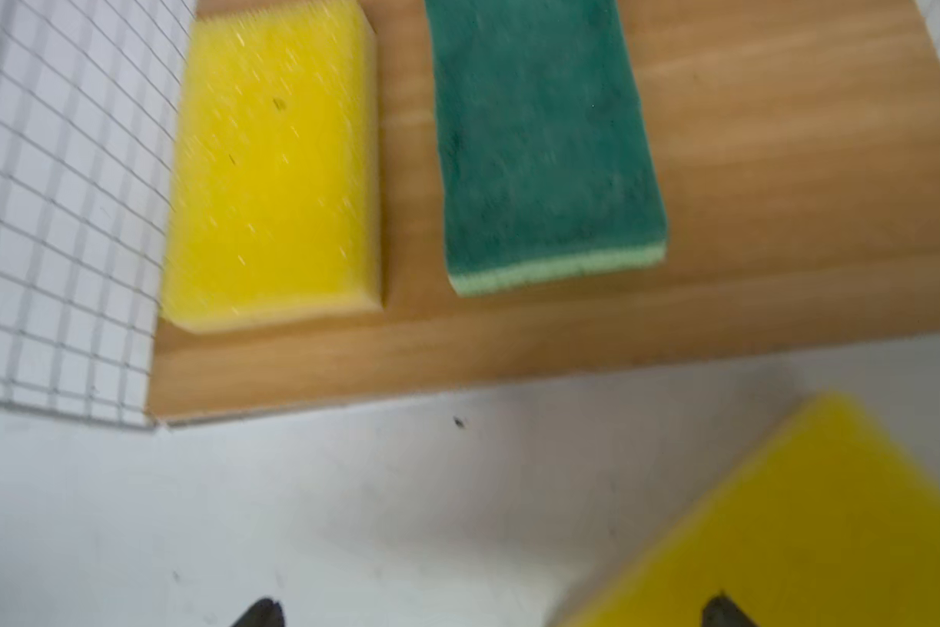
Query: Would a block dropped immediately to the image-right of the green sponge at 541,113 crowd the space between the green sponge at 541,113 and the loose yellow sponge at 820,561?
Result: yes
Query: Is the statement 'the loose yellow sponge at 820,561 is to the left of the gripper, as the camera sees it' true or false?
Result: false
